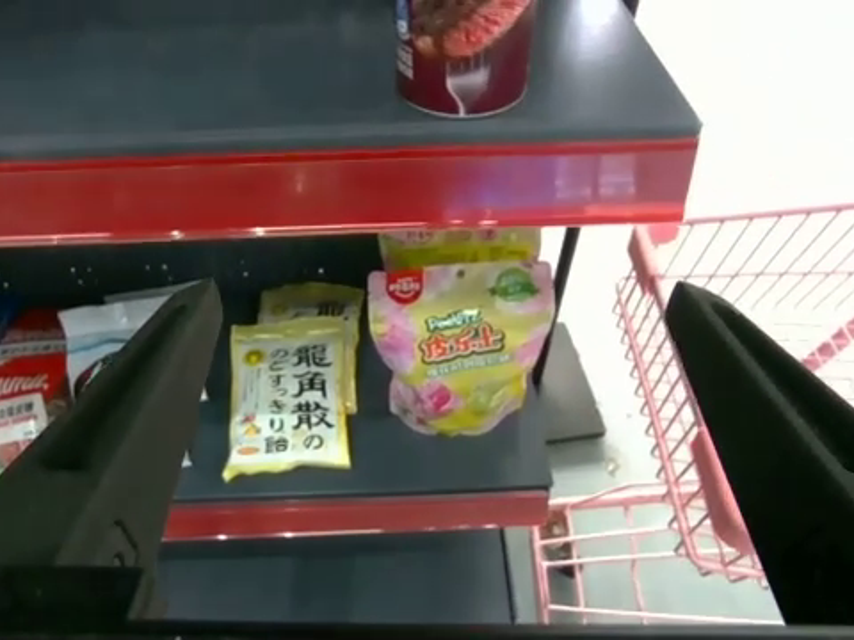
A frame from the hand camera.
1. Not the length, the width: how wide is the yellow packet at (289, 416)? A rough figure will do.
about 12 centimetres
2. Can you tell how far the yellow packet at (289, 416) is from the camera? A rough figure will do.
about 64 centimetres
